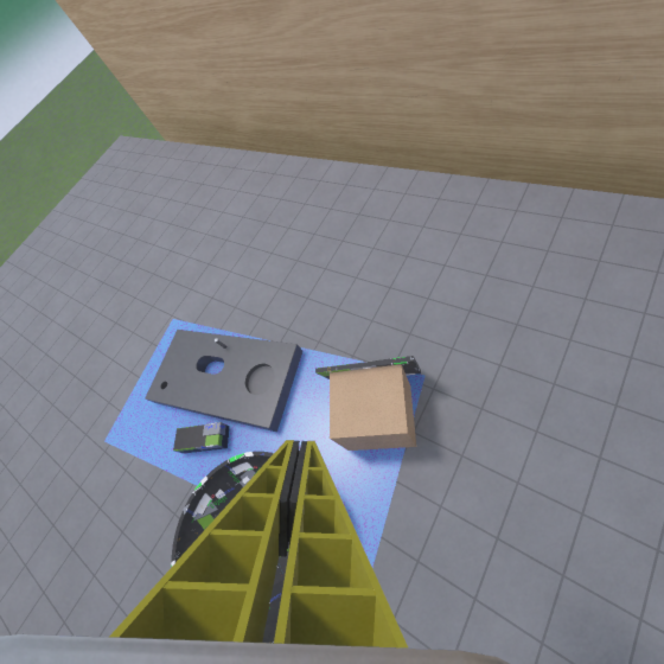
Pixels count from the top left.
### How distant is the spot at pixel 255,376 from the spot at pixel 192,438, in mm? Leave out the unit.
106

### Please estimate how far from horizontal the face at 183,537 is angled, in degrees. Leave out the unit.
66

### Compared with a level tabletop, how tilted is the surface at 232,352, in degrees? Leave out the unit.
0

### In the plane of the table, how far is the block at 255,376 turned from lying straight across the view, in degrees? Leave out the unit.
16

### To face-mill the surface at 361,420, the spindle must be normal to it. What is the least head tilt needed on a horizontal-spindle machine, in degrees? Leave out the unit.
90

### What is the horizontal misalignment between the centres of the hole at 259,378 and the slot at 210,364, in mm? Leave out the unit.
84

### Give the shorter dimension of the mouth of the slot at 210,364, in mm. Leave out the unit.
24

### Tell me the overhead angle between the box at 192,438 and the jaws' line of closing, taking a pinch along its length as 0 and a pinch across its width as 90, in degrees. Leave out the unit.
4

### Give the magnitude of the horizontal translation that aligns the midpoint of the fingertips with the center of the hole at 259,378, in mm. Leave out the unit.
225

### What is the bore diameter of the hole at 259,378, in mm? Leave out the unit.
41

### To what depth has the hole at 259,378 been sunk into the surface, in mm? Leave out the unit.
8

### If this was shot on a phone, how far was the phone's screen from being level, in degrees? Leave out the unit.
33

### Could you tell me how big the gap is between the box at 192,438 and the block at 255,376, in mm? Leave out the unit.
6

